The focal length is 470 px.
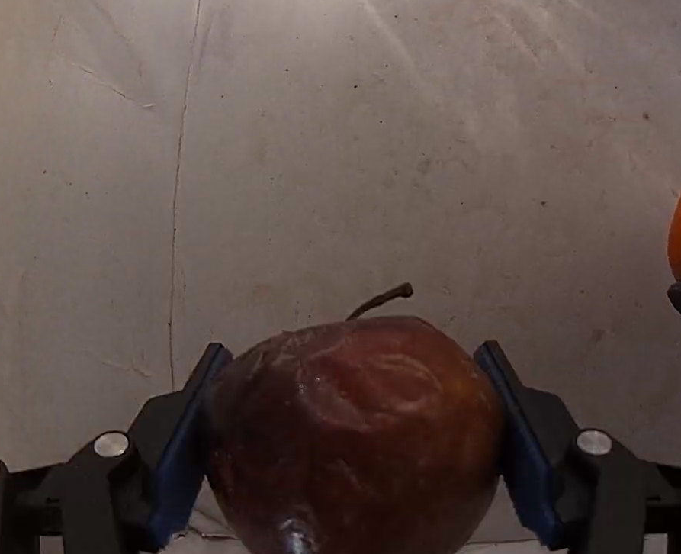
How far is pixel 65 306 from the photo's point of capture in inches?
4.41

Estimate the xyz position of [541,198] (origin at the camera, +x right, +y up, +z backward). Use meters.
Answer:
(0.071, 0.027, -0.153)

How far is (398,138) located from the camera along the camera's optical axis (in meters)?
0.16

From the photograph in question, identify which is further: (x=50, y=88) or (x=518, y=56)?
(x=518, y=56)

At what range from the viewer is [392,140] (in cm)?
16.3

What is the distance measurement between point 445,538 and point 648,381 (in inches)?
4.35

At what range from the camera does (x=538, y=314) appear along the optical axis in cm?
14.9

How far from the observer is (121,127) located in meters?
0.14

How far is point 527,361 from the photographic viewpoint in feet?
0.48

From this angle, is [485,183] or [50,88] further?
[485,183]

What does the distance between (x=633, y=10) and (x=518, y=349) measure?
0.16 metres

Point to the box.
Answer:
(432,100)

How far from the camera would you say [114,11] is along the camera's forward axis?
123mm

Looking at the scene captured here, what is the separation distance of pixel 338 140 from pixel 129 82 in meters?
0.08

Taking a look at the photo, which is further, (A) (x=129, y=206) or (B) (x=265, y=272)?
(B) (x=265, y=272)

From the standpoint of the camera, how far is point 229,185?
0.553ft

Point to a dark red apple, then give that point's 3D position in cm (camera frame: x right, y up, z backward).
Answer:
(358, 458), at (0.3, -2.9, -7.1)

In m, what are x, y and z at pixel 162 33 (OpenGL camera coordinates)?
(-0.070, 0.092, -0.154)

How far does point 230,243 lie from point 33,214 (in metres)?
0.08
